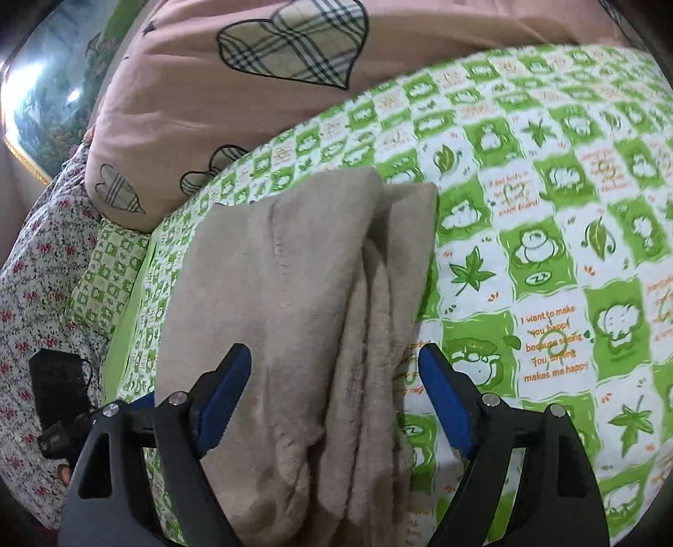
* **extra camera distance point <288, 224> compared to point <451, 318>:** 3.9 cm
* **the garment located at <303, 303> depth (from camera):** 12.6 cm
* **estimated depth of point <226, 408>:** 8.0 cm
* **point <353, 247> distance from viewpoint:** 13.1 cm
